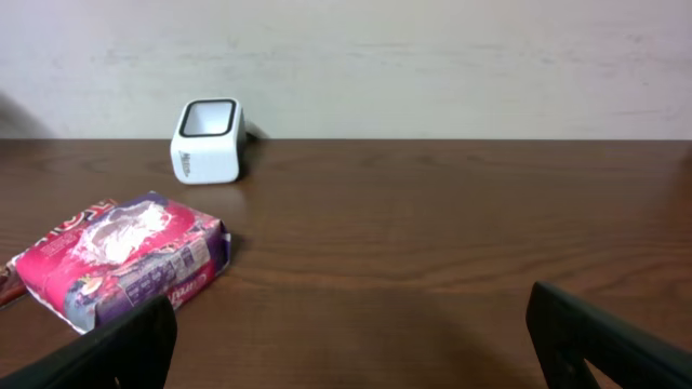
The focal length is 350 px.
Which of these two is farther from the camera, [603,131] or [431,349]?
[603,131]

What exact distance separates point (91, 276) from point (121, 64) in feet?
1.476

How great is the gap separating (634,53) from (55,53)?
911mm

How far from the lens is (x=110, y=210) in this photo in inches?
12.89

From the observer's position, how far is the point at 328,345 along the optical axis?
0.272 m

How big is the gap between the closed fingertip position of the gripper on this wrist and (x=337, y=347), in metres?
0.194

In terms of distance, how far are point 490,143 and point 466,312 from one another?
374 mm

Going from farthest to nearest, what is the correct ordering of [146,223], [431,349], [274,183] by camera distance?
[274,183]
[146,223]
[431,349]

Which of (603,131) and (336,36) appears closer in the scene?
(336,36)

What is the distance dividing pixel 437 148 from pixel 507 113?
0.431 ft

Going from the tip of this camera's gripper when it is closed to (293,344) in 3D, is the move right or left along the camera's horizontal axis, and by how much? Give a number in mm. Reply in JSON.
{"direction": "left", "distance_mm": 38}

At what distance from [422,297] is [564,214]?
22.8 centimetres

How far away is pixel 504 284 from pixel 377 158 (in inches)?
11.03

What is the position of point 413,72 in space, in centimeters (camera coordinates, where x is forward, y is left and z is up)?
(54.9, -11.1, 18.8)

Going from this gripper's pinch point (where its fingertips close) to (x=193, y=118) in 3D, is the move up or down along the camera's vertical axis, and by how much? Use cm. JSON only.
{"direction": "up", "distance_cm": 14.0}

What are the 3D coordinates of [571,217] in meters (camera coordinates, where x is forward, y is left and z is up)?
(0.408, -0.268, -0.029)

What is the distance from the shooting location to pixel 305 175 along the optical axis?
50.2 centimetres

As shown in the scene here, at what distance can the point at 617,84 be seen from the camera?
547mm

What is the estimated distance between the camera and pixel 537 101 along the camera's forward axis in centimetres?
56.5

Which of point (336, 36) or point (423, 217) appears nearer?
point (423, 217)

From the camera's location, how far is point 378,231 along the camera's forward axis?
391 millimetres

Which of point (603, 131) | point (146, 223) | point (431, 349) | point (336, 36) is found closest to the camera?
point (431, 349)

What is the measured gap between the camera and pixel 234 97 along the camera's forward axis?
0.585 meters

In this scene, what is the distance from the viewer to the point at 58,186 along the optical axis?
1.604 ft

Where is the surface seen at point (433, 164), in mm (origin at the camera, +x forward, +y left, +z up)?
(525, -135, 42)

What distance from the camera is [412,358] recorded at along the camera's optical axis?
0.857 ft

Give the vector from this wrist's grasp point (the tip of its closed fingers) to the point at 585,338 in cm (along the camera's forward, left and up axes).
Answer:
(-2.2, -5.1, 0.4)
